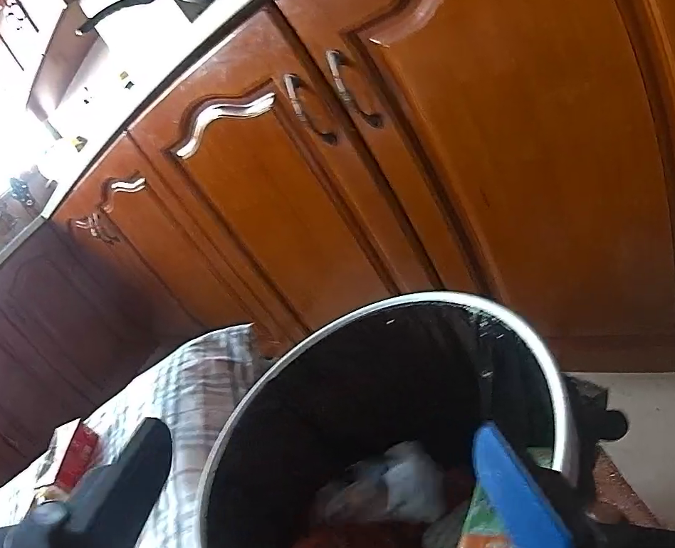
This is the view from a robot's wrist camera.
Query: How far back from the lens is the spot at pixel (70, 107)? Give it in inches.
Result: 70.9
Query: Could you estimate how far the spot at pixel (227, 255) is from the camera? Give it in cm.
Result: 91.2
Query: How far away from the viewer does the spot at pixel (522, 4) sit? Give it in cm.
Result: 33.9
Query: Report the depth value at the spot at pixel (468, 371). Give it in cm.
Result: 25.3
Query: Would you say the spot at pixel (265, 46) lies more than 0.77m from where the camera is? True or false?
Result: false
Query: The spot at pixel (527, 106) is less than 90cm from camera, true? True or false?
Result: true
